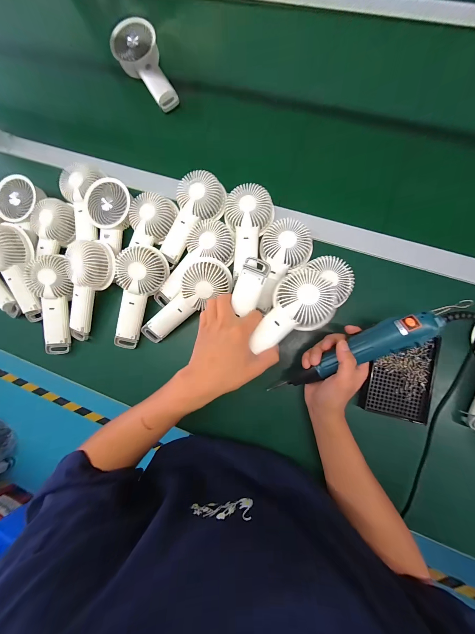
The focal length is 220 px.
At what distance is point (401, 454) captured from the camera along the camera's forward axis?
37.1cm

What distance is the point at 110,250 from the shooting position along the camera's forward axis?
0.400m

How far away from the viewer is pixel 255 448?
0.370 meters

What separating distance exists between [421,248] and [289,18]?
0.729m

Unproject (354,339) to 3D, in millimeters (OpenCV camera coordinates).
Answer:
(168, 32, 321)

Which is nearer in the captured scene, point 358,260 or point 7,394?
point 358,260

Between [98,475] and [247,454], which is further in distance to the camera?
[247,454]

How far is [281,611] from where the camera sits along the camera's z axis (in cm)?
19.2

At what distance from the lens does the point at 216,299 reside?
0.331m

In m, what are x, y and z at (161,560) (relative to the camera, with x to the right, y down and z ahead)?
(-0.063, 0.201, 0.184)

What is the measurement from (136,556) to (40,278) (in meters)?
0.433

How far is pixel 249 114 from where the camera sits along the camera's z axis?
1.480 ft

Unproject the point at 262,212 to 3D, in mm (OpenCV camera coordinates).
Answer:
(42, -177, 379)

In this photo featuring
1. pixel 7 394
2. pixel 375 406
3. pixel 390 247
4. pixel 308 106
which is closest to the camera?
pixel 375 406

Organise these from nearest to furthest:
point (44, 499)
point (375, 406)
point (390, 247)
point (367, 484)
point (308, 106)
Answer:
point (44, 499)
point (367, 484)
point (375, 406)
point (390, 247)
point (308, 106)

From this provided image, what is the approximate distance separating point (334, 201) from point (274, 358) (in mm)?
368

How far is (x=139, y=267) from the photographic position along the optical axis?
36.7cm

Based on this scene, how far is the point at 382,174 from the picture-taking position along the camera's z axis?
39.5 cm

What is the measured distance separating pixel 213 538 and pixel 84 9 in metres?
1.091

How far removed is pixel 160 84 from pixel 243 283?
45.7cm

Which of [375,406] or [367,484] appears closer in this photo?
[367,484]

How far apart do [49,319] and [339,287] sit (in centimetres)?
51.0

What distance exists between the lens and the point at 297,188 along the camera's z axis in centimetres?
48.7
